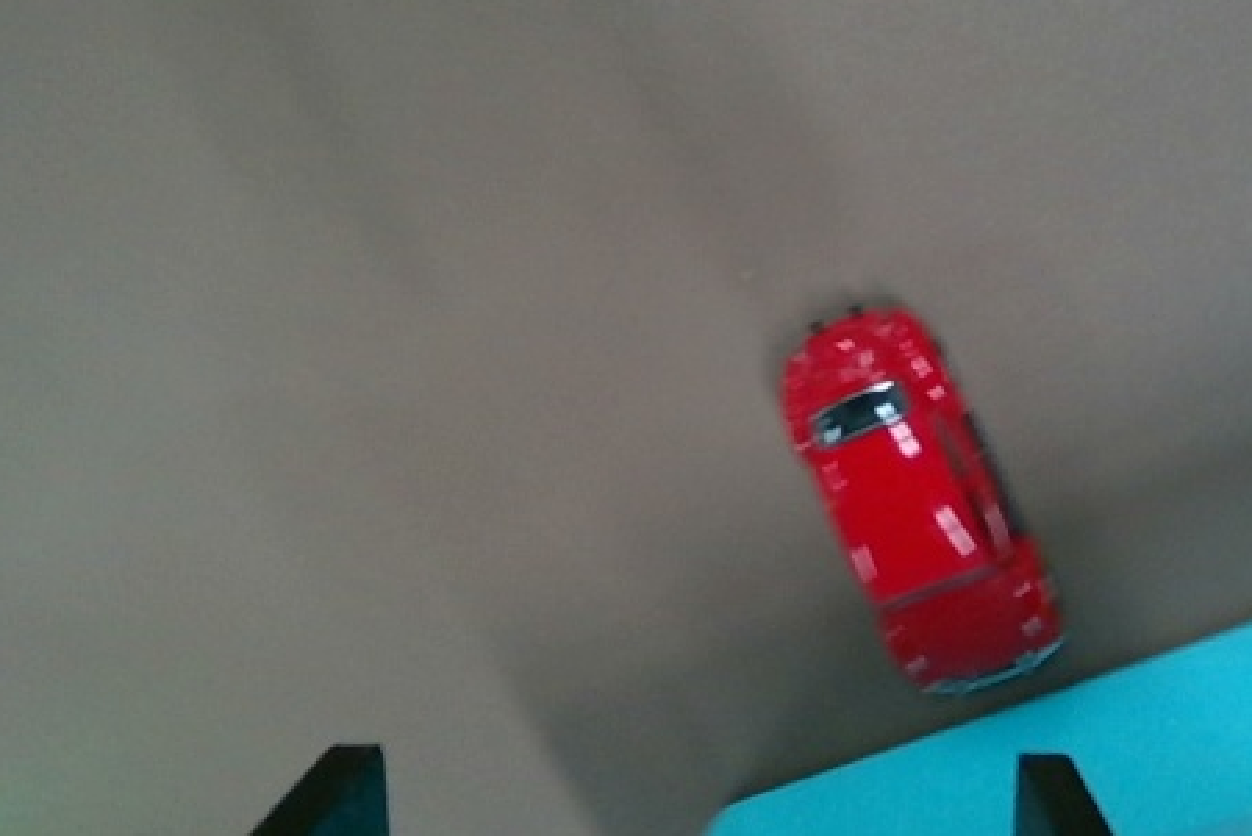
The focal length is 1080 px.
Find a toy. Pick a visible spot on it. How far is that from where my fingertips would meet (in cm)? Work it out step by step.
Where the fingertips would meet: pixel (710, 776), depth: about 16.4 cm
Toy: pixel (920, 540), depth: about 24.7 cm
Forward = object depth - fingertip depth = 24.7 - 16.4 = 8.3 cm
Right of the fingertips: about 4.3 cm
Down from the fingertips: about -2.4 cm
Straight-line distance = sqrt(forward^2 + right^2 + down^2) = sqrt(8.3^2 + 4.3^2 + (-2.4)^2) = 9.7 cm
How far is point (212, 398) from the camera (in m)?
0.29
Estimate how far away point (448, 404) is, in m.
0.29
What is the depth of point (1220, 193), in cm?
24.8
